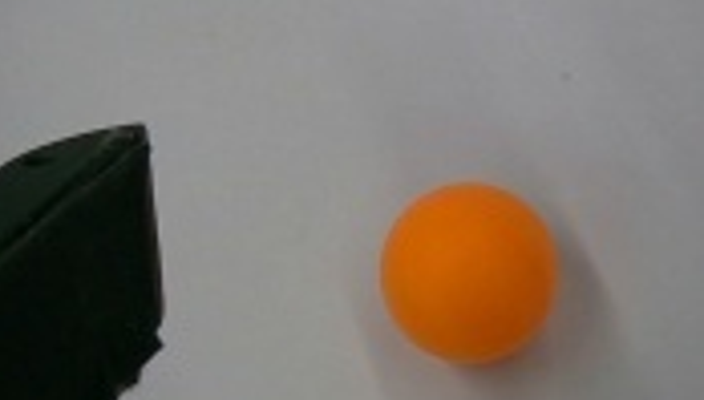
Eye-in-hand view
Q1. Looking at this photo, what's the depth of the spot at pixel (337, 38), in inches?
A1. It's 9.9 in away.

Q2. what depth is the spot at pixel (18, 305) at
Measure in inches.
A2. Somewhere near 2.7 in.

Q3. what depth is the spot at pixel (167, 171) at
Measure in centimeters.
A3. About 24.6 cm from the camera.

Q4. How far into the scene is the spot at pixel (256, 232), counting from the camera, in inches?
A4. About 9.2 in from the camera.

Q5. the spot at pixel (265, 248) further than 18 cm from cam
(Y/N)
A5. Y

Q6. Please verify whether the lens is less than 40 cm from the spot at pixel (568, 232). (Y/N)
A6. Y

